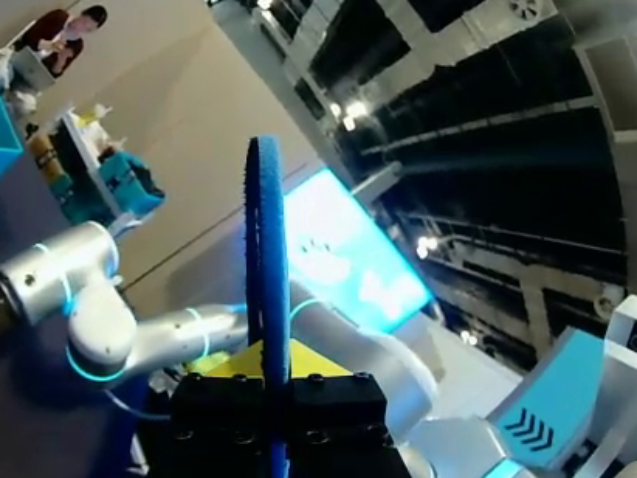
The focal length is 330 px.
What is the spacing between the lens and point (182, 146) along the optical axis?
2.15m

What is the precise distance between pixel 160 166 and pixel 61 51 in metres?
1.16

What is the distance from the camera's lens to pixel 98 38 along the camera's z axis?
167.0 centimetres

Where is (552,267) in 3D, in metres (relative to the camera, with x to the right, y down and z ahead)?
(4.242, 0.591, 4.804)

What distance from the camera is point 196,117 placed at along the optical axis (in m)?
2.16

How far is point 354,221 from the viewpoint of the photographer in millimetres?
1907

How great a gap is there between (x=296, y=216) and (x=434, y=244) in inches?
248.92

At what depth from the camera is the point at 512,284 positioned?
6.00m

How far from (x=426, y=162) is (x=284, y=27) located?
449.7cm

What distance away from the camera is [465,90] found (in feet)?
14.41

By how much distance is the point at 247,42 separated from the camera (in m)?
6.92

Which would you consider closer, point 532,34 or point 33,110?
point 33,110

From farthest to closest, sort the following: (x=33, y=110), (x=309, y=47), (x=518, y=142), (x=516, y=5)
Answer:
(x=309, y=47), (x=518, y=142), (x=516, y=5), (x=33, y=110)

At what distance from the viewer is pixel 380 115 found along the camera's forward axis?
6399 millimetres

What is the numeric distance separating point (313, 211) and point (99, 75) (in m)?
2.00

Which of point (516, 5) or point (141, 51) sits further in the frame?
point (516, 5)

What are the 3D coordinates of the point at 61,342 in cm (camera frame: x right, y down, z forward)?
(-52.9, 23.2, 50.9)

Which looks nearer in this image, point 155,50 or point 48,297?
point 48,297

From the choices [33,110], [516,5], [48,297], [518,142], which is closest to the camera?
[48,297]

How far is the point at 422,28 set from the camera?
4043 mm

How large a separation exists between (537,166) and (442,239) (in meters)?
3.30

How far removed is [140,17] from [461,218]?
20.938 ft

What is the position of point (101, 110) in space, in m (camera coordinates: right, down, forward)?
(-1.242, -0.731, 1.486)
